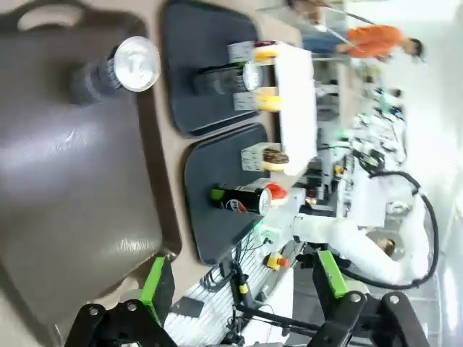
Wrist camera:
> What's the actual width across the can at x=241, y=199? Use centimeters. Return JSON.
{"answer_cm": 4.9}
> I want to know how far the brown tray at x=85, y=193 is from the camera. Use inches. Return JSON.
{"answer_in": 11.6}
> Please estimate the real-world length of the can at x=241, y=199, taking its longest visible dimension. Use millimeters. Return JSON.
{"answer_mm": 123}
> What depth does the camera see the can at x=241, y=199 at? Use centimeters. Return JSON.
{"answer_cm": 48.6}
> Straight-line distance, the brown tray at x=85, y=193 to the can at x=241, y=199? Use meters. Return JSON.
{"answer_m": 0.279}
